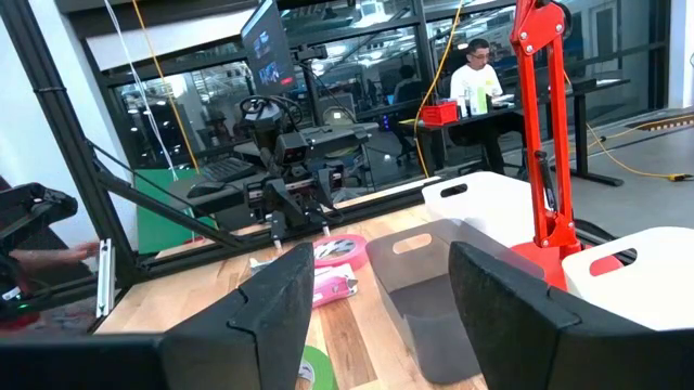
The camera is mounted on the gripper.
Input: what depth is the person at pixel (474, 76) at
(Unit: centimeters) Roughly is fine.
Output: Approximately 265 cm.
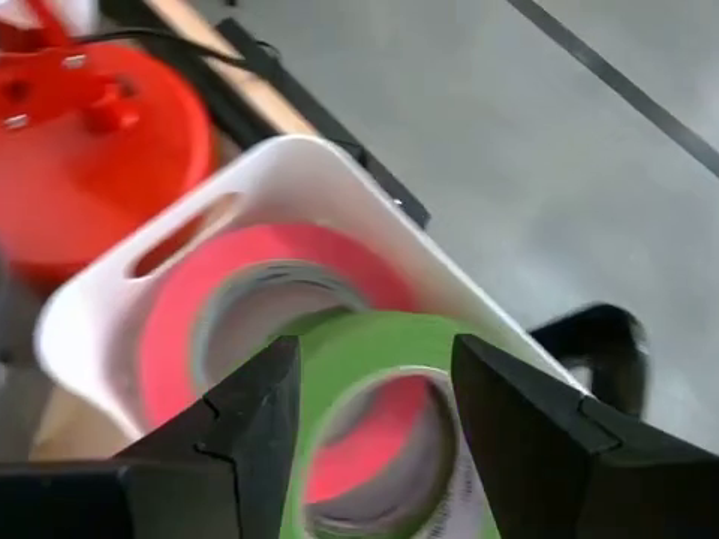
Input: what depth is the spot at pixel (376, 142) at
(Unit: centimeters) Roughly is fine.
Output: Approximately 131 cm.
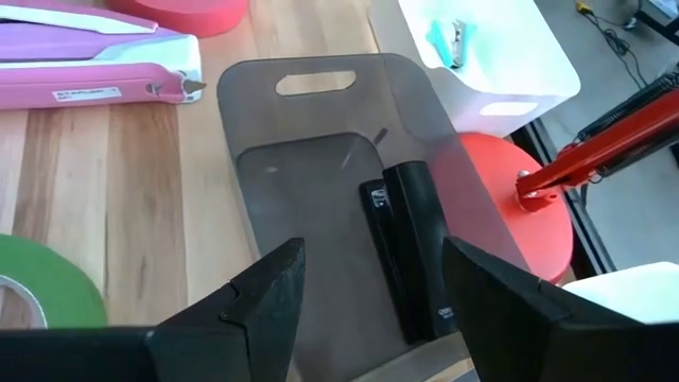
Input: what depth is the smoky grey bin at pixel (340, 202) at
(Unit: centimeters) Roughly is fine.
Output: Approximately 27 cm.
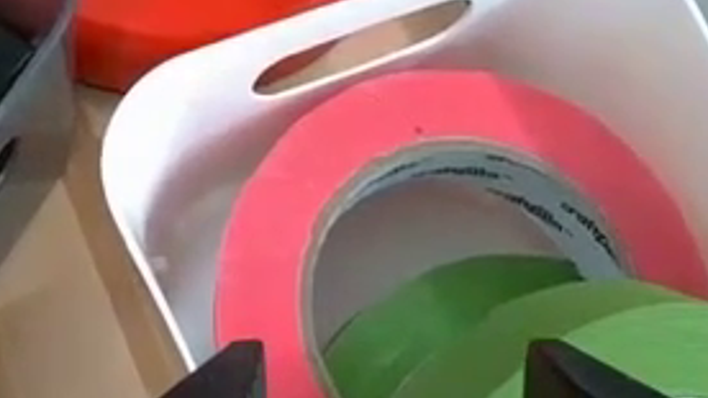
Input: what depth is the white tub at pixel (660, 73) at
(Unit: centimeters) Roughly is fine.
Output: Approximately 21 cm.
